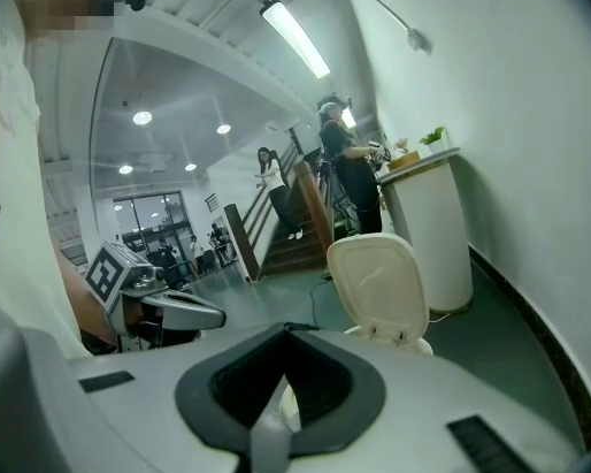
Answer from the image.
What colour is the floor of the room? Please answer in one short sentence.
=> The floor is green.
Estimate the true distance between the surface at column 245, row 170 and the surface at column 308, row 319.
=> 3.1 m
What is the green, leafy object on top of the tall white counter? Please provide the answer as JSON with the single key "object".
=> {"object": "plant"}
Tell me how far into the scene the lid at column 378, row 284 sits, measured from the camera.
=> 0.3 m
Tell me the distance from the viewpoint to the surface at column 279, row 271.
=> 2.6 m
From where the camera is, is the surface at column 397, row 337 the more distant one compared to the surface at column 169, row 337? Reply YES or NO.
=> YES
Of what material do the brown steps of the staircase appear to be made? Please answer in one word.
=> Wood
